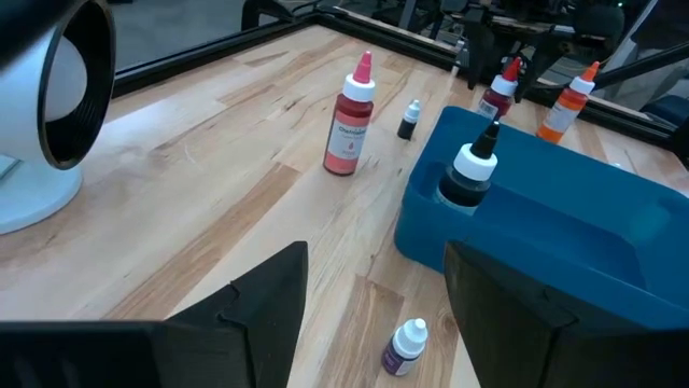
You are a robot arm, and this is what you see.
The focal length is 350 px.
(1) How distant is the white cap at (x=410, y=337) from the gripper fingertips?
Solution: About 10.7 cm.
(2) Is the small bottle at (x=352, y=112) within a radius of 30 cm around the gripper fingertips? Reply YES or NO.
Solution: YES.
